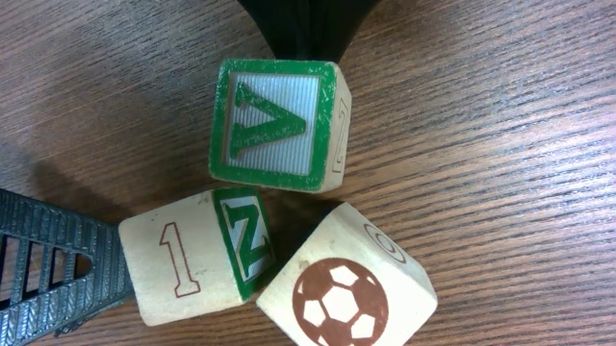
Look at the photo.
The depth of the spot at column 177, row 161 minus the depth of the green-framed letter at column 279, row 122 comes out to 4 cm.
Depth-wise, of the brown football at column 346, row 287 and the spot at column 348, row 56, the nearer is the brown football at column 346, row 287.
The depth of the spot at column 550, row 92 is 9 cm.
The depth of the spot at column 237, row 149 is 8 cm.
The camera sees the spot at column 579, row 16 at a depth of 9 cm.
